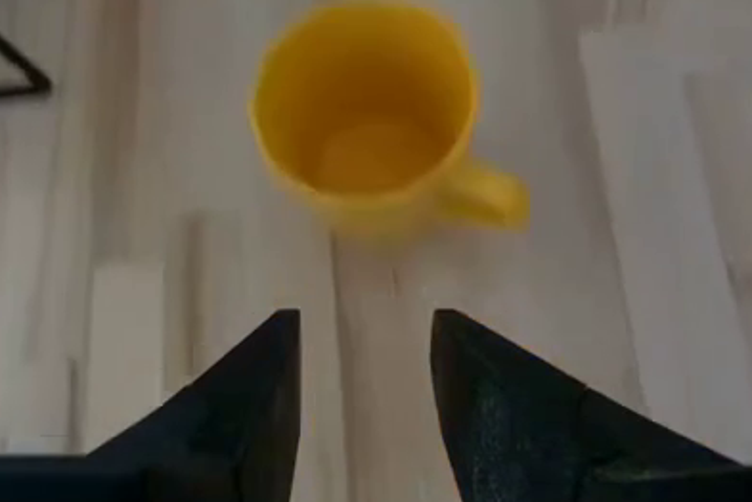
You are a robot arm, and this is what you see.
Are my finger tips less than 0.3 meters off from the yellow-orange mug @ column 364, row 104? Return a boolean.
True
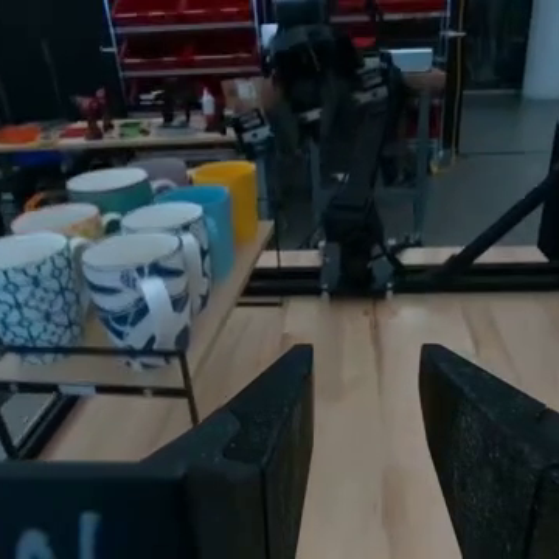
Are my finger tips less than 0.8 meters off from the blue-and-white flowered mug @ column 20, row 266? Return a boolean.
True
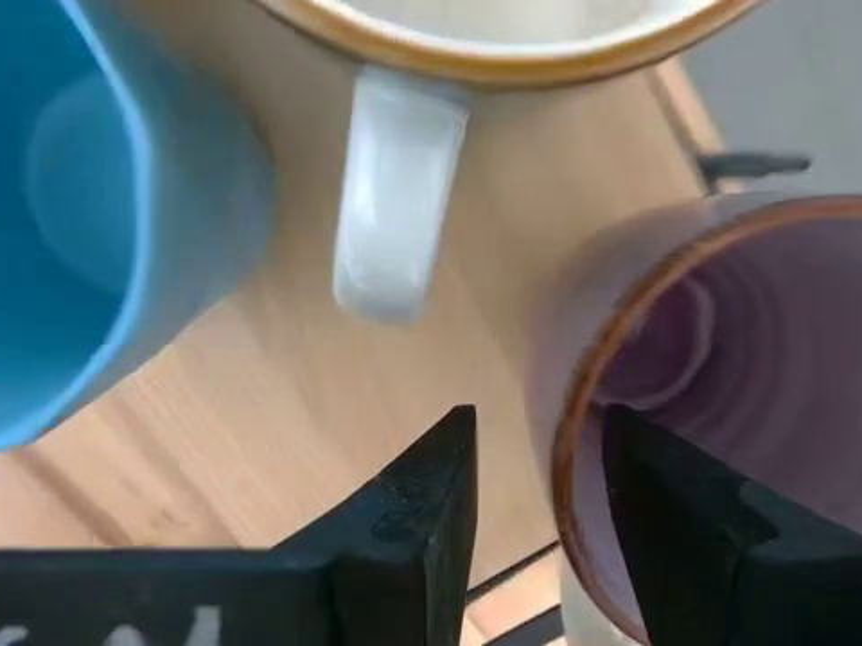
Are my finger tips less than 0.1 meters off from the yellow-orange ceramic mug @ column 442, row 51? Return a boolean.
True
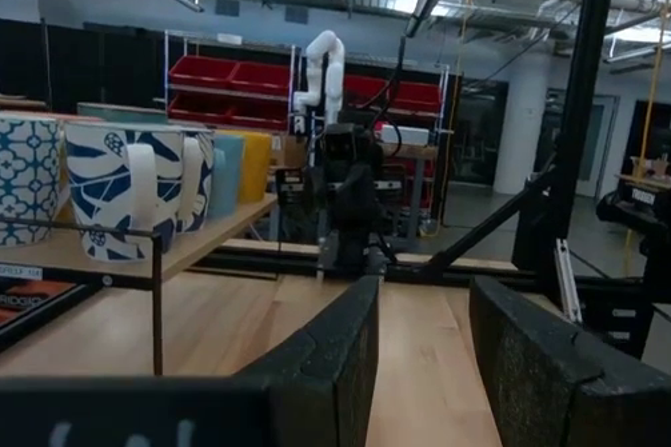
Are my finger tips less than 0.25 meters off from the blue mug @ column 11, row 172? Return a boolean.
False
